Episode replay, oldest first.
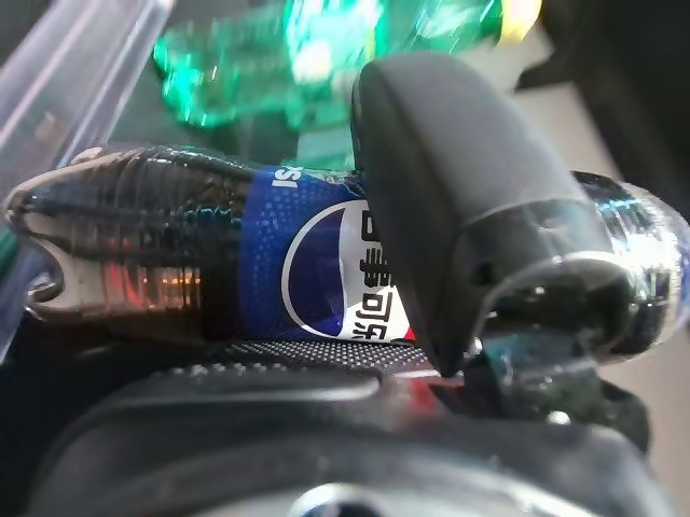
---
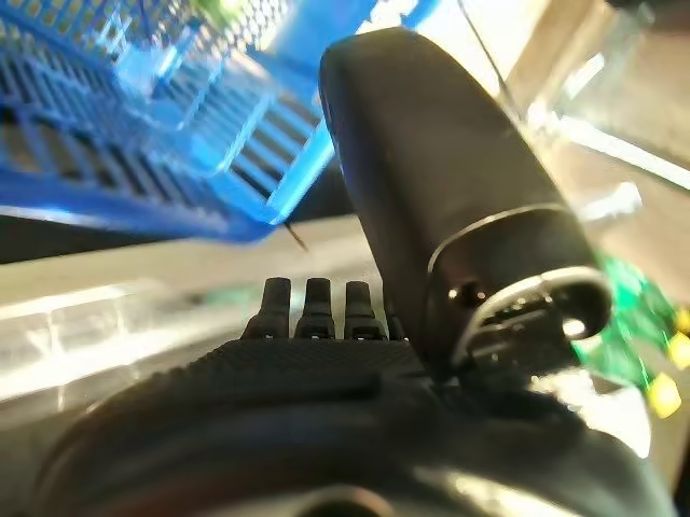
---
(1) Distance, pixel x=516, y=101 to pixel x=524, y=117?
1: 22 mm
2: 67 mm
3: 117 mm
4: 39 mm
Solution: 2
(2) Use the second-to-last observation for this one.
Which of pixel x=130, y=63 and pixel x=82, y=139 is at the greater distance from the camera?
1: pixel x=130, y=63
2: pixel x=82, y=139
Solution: 1
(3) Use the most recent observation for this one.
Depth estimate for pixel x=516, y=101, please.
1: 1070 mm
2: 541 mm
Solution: 1
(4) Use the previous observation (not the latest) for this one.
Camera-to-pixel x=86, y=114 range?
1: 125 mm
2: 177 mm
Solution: 2
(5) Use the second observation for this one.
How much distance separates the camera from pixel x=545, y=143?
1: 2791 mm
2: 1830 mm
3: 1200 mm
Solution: 3
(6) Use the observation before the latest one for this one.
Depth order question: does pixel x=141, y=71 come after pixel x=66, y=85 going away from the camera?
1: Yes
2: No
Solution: 1
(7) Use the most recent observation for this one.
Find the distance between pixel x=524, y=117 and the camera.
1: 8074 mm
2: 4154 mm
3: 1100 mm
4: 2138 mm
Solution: 3
